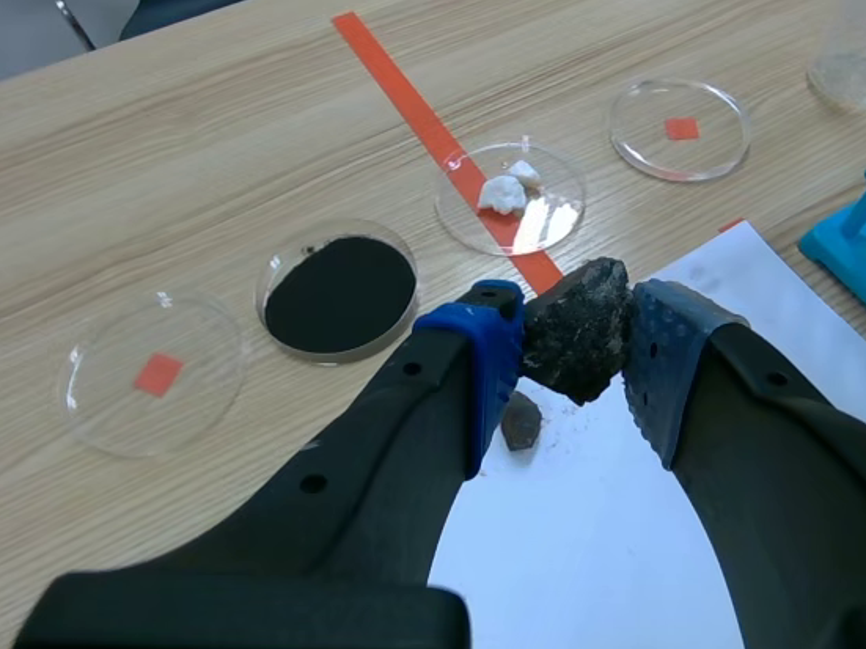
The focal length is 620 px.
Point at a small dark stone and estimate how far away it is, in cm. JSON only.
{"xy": [522, 417], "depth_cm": 28.0}
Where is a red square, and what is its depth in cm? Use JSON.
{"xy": [159, 374], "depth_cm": 31.0}
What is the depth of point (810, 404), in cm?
9.2
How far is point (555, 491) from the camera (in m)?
0.278
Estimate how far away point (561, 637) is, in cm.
24.7
